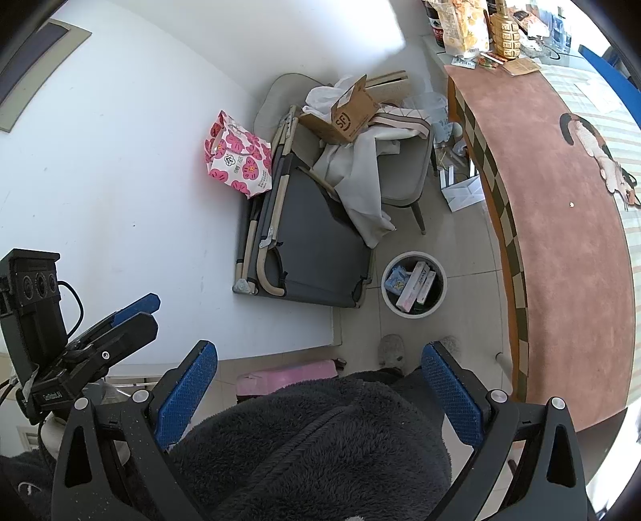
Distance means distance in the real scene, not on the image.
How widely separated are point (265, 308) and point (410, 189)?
1.967 feet

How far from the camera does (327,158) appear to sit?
79.5 cm

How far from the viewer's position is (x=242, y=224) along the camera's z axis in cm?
71.2

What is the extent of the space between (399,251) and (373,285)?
20.2 centimetres

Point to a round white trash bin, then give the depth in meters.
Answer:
(414,285), 0.861 meters

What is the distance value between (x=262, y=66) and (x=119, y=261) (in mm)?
790

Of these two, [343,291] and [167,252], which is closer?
[167,252]

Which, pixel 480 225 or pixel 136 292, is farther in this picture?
pixel 480 225

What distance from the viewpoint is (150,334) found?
11.6cm

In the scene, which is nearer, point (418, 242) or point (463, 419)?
point (463, 419)

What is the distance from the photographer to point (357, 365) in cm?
113.3

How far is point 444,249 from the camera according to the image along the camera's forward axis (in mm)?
1030

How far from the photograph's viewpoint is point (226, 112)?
0.667m

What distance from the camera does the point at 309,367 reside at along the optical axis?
0.937m

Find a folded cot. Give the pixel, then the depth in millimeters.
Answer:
(305,241), 757 millimeters

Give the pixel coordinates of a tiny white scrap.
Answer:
(571, 204)

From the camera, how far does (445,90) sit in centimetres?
64.7

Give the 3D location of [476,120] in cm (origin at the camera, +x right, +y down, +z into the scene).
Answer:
(34.6, -33.4, 38.8)

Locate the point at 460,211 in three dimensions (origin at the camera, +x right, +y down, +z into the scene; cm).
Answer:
(66.8, -29.0, 101.2)

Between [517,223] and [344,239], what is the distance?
672 mm
